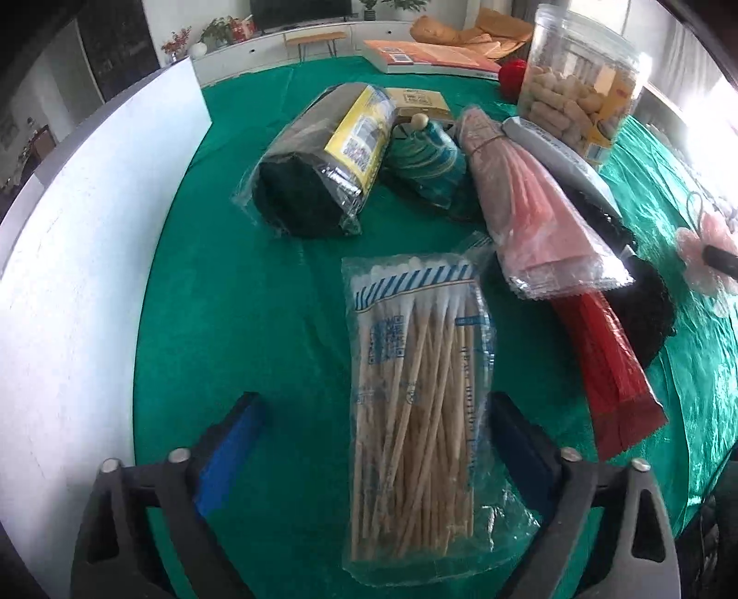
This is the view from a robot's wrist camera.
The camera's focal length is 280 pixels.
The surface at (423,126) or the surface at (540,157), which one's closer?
The surface at (423,126).
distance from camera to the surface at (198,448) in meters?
About 0.069 metres.
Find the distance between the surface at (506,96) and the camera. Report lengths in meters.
About 0.279 metres.
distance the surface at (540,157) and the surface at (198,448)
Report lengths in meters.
About 0.253 metres.
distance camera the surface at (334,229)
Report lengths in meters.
About 0.141 metres.
